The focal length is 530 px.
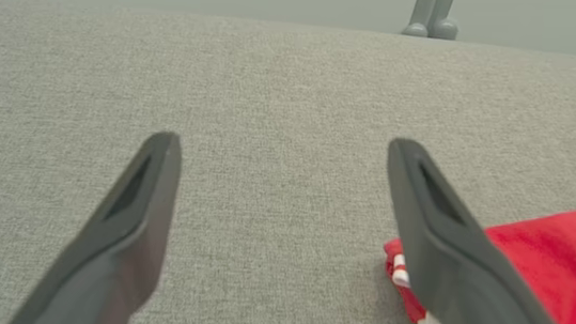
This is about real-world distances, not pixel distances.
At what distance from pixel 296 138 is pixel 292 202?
0.051m

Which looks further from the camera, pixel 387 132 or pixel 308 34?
pixel 308 34

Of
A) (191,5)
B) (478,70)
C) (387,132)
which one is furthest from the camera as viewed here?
(191,5)

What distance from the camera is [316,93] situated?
1.129 ft

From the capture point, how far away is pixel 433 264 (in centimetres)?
8.2

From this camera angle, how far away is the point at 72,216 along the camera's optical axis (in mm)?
241

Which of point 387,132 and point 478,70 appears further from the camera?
point 478,70

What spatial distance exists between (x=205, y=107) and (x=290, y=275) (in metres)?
0.127

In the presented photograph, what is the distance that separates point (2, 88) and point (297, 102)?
181 millimetres

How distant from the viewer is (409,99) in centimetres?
35.5

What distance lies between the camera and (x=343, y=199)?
0.273m

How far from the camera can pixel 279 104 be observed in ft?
1.075

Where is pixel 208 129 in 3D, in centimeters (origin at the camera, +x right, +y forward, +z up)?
(-4.5, 30.0, 2.0)

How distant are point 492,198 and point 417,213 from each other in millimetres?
223

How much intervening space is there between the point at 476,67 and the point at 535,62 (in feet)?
0.232

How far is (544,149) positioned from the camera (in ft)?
1.091

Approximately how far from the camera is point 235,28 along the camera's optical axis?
0.404m

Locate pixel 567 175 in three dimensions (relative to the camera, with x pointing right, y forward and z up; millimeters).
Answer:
(167, 315, -7)

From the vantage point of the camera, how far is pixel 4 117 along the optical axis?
0.286m

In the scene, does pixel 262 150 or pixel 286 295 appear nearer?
pixel 286 295

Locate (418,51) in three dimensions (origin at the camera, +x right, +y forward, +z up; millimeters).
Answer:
(108, 430, 93)

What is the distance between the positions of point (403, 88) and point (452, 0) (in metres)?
0.455

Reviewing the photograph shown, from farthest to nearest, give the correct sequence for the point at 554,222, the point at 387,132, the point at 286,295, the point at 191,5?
the point at 191,5, the point at 387,132, the point at 554,222, the point at 286,295
